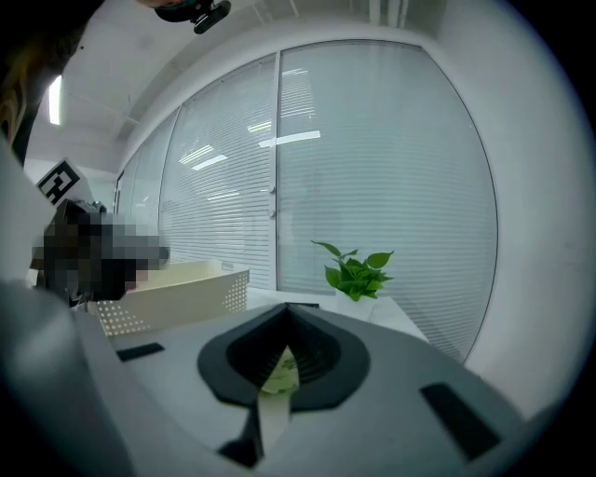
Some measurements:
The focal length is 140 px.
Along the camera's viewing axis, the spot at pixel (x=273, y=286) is 0.58 m out.
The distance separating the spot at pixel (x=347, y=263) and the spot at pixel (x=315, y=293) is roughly 0.24 m.
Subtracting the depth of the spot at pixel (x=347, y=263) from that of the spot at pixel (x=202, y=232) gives 0.35 m.
